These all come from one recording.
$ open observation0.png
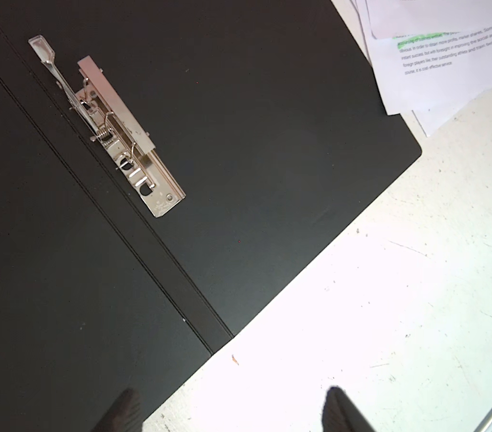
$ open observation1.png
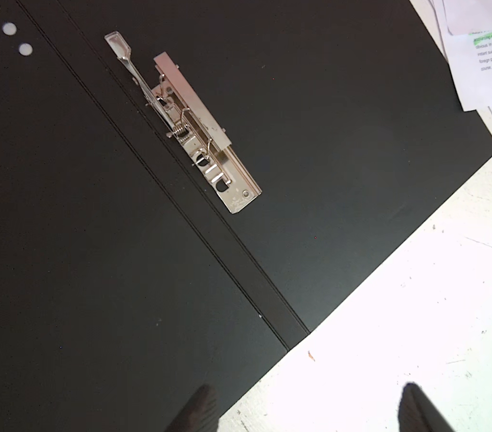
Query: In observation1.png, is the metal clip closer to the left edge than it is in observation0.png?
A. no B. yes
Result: A
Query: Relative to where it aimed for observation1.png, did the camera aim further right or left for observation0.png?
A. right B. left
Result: A
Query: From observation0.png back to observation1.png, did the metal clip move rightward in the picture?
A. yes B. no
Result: A
